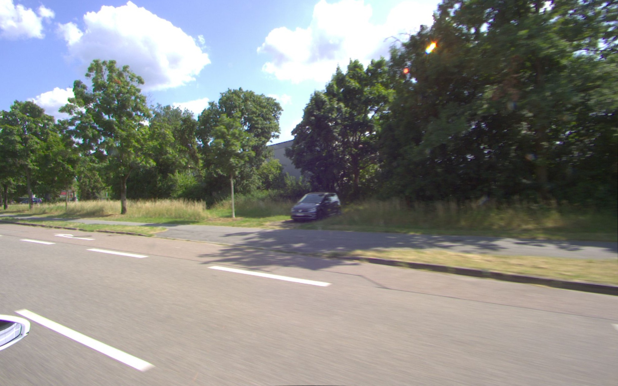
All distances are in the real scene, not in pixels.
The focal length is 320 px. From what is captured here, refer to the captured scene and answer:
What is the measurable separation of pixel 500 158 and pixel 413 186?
13.7 feet

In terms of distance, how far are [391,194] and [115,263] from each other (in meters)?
14.6

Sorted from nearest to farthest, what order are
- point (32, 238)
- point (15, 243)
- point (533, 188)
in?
point (15, 243) < point (32, 238) < point (533, 188)

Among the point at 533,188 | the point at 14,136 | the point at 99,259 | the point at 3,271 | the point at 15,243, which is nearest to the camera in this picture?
the point at 3,271

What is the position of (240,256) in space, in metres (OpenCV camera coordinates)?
(-1.93, 1.57, 8.91)

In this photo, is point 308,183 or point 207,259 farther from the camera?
point 308,183

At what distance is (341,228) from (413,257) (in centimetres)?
663

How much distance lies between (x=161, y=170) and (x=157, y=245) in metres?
50.8

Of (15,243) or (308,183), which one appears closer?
(15,243)

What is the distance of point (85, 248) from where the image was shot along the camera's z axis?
10406 mm

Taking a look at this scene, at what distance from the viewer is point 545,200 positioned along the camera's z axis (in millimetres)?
15652

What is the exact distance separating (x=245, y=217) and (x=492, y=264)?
1576cm

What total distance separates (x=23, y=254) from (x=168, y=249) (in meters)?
3.92

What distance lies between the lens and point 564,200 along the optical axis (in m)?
14.9

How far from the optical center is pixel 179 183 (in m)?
41.4

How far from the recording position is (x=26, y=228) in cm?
1864

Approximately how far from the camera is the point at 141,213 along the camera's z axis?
1005 inches

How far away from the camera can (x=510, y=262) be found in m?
7.01

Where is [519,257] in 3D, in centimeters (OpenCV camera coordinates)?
(492, 133, 739)

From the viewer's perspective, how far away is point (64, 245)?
1111cm

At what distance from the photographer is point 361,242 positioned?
10.7m

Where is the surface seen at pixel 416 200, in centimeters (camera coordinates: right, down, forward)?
(598, 11, 1755)
